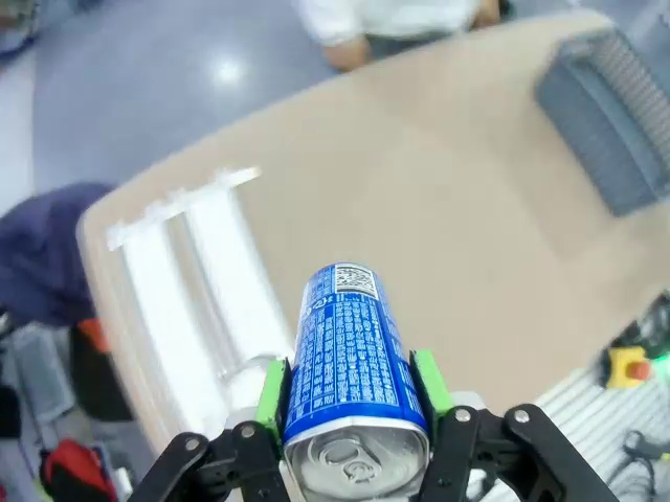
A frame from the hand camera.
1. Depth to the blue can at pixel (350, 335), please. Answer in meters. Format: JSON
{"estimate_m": 0.14}
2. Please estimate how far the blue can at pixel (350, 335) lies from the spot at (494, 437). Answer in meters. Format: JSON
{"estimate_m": 0.07}
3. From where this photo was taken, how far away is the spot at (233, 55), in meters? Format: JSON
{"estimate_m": 1.53}
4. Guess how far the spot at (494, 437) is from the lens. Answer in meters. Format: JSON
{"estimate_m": 0.10}
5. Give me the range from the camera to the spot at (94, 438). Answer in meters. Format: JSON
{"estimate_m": 1.33}
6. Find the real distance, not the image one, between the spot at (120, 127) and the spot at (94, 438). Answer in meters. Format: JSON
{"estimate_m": 1.44}
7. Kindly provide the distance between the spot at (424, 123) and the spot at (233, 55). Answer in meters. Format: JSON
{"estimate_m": 1.40}
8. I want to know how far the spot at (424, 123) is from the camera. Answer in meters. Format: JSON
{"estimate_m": 0.55}
